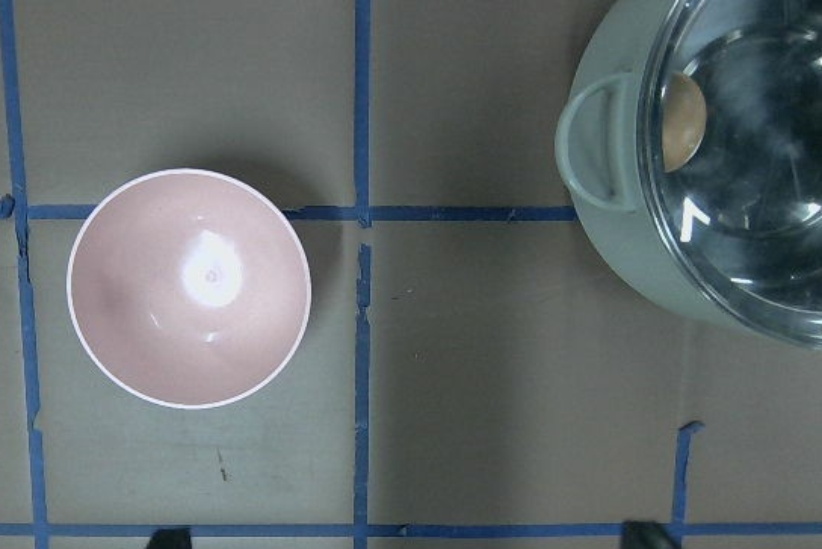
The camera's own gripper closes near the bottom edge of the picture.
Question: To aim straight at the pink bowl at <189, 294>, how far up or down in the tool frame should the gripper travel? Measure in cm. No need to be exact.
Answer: up by 2 centimetres

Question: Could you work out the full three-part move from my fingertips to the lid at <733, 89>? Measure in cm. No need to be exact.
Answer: right by 23 centimetres, up by 16 centimetres, forward by 30 centimetres

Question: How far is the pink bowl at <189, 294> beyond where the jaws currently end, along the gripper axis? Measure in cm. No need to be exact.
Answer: approximately 33 centimetres

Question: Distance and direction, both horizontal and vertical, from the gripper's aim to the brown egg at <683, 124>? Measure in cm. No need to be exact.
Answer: right by 18 centimetres, up by 13 centimetres

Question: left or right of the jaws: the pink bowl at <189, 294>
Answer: left

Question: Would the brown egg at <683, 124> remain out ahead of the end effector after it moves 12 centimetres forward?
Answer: yes

